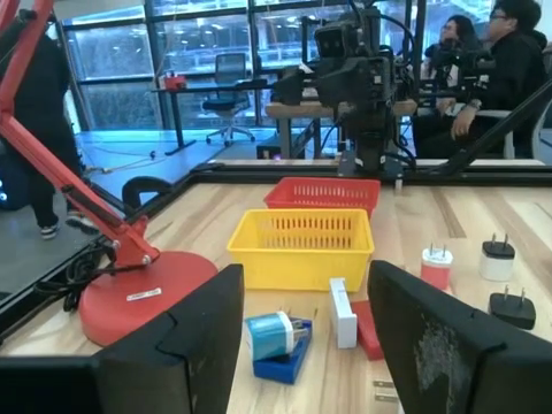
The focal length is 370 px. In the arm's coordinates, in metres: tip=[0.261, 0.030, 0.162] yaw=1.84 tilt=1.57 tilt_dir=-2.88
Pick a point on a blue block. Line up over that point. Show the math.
Blue block: pixel (277, 368)
Spot straight below the gripper: below the image
Gap right in the image ≈ -0.018 m
Gap up in the image ≈ 0.136 m
Image right, in the arm's axes = (cos(yaw), sin(yaw)) = (cos(1.84), sin(1.84)) = (-0.266, 0.964)
Image up, in the arm's axes = (-sin(yaw), cos(yaw)) = (-0.964, -0.266)
Move = gap right × image right + gap up × image up = -0.018 × (-0.266, 0.964) + 0.136 × (-0.964, -0.266) = (-0.126, -0.054) m
Target = tip + move = (0.261, 0.030) + (-0.126, -0.054) = (0.135, -0.024) m
Distance to move = √((-0.126)² + (-0.054)²) = 0.137 m
Lined up already (within 0.02 m)? 0.137 ≥ 0.02, so no
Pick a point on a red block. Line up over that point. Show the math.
Red block: pixel (367, 338)
Spot straight below the gripper: below the image
Gap right in the image ≈ 0.058 m
Gap up in the image ≈ 0.162 m
Image right, in the arm's axes = (cos(yaw), sin(yaw)) = (cos(1.84), sin(1.84)) = (-0.266, 0.964)
Image up, in the arm's axes = (-sin(yaw), cos(yaw)) = (-0.964, -0.266)
Move = gap right × image right + gap up × image up = 0.058 × (-0.266, 0.964) + 0.162 × (-0.964, -0.266) = (-0.172, 0.013) m
Target = tip + move = (0.261, 0.030) + (-0.172, 0.013) = (0.089, 0.043) m
Distance to move = √((-0.172)² + 0.013²) = 0.172 m
Lined up already (within 0.02 m)? 0.172 ≥ 0.02, so no
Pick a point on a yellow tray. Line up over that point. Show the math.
Yellow tray: pixel (285, 236)
Spot straight below the gripper: below the image
Gap right in the image ≈ -0.005 m
Gap up in the image ≈ 0.353 m
Image right, in the arm's axes = (cos(yaw), sin(yaw)) = (cos(1.84), sin(1.84)) = (-0.266, 0.964)
Image up, in the arm's axes = (-sin(yaw), cos(yaw)) = (-0.964, -0.266)
Move = gap right × image right + gap up × image up = -0.005 × (-0.266, 0.964) + 0.353 × (-0.964, -0.266) = (-0.339, -0.099) m
Target = tip + move = (0.261, 0.030) + (-0.339, -0.099) = (-0.078, -0.069) m
Distance to move = √((-0.339)² + (-0.099)²) = 0.353 m
Lined up already (within 0.02 m)? 0.353 ≥ 0.02, so no
